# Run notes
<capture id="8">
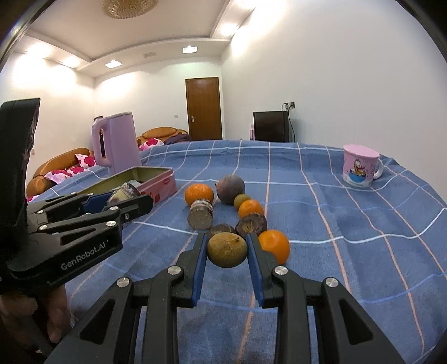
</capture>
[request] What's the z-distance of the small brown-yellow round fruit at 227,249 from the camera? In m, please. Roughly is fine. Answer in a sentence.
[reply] I'd estimate 0.1 m.
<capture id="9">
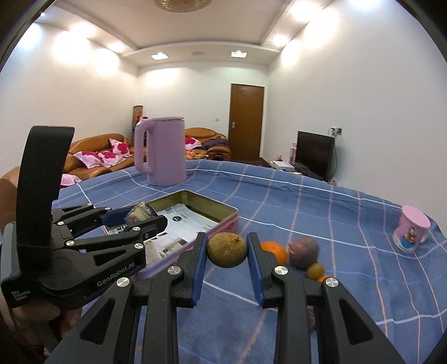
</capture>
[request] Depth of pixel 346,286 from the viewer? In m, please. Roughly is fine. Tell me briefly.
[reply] Estimated at 0.2 m.
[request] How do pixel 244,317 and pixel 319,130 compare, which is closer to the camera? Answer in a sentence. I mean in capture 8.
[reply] It looks like pixel 244,317 is nearer.
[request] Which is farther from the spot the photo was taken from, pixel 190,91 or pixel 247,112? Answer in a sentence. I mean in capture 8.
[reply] My answer is pixel 190,91.
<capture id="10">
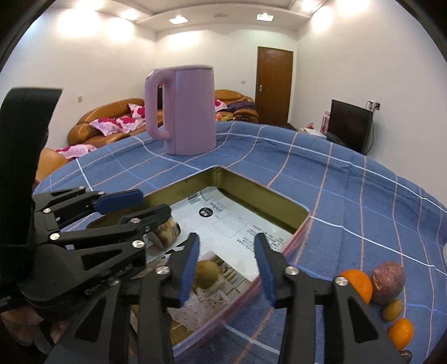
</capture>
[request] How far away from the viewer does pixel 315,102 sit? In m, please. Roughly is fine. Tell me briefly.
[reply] 2.3 m from the camera.
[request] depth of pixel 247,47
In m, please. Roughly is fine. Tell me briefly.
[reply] Roughly 3.0 m from the viewpoint.
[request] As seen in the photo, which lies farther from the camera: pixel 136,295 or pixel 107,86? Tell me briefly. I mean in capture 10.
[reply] pixel 107,86
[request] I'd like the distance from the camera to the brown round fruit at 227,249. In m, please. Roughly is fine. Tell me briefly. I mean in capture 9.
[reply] Depth: 0.1 m.
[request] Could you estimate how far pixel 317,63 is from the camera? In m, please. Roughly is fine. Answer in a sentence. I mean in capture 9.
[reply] It's 1.5 m away.
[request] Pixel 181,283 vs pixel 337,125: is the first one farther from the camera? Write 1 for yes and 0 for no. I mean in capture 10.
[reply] 0
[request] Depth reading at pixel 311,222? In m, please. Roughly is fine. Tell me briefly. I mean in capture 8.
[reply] 0.2 m or so.
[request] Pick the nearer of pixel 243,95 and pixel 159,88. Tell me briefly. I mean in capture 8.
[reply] Going with pixel 243,95.
